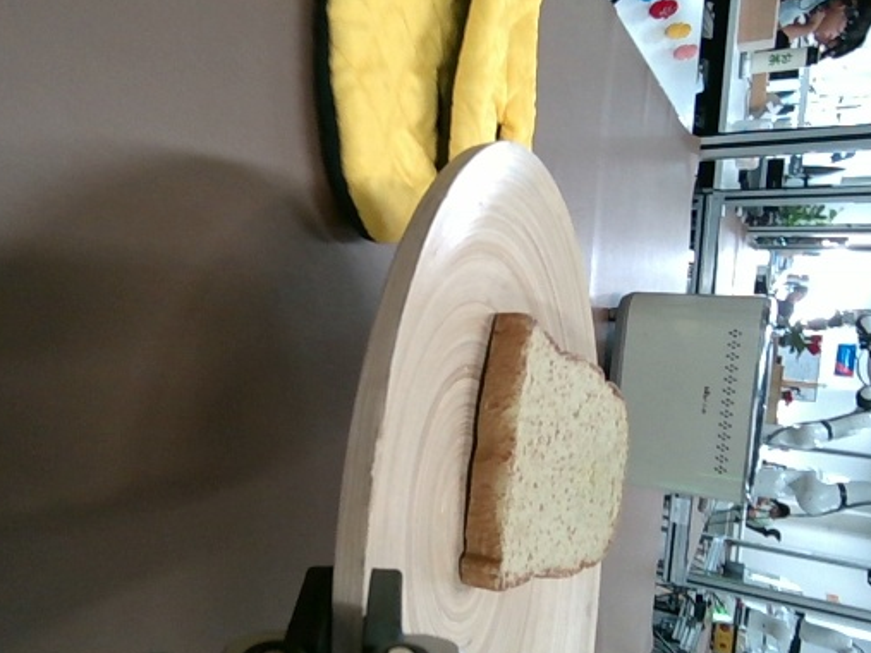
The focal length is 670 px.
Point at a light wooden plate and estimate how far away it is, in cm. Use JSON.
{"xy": [488, 246], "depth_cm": 26.2}
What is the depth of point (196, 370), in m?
0.25
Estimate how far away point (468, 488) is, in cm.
27.4
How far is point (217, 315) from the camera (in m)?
0.26
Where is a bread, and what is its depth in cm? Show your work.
Location: (550, 452)
Endpoints: (535, 576), (562, 352)
Size in pixels = √((562 − 535)² + (576 − 352)²) = 226 px
True size ≈ 10.1 cm
Depth = focal length × true size / size in pixels = 670 × 10.1 / 226 = 29.9 cm
